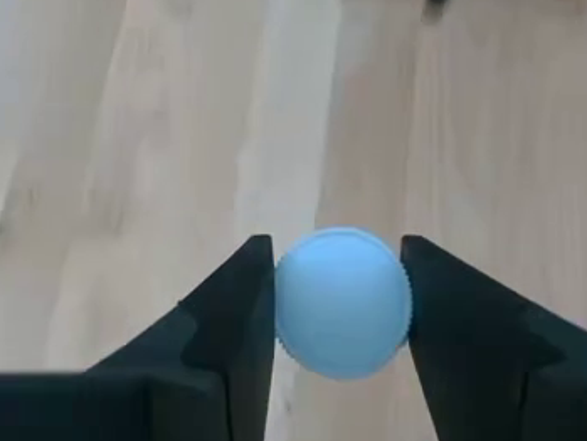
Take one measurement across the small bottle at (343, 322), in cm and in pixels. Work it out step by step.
Real span ≈ 2.6 cm
Opposite edges: (343, 228), (343, 379)
Apparent span = 379 - 228 = 151 px
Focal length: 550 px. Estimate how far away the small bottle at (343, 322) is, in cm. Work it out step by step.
Distance = focal length * real span / apparent span = 550 * 2.6 / 151 = 9.5 cm
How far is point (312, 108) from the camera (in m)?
0.317
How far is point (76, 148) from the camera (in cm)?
32.8
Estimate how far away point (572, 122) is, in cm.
29.6
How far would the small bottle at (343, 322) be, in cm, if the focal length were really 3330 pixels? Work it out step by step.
Distance = focal length * real span / apparent span = 3330 * 2.6 / 151 = 57.3 cm
